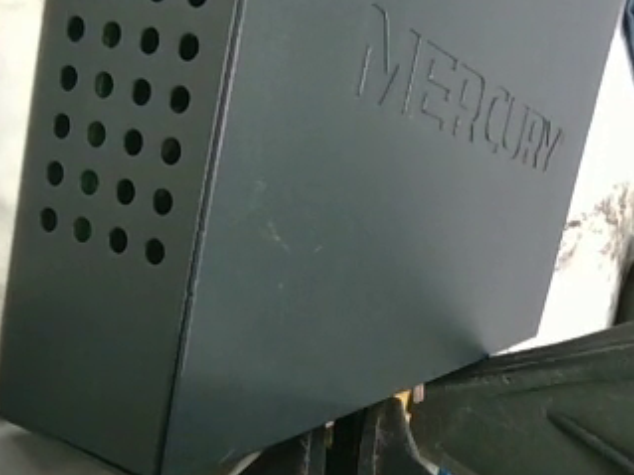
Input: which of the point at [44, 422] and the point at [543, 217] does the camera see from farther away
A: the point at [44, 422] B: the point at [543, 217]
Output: B
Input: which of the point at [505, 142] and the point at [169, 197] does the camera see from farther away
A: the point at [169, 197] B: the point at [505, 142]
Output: B
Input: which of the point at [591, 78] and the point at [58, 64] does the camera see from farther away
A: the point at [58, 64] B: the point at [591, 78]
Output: B
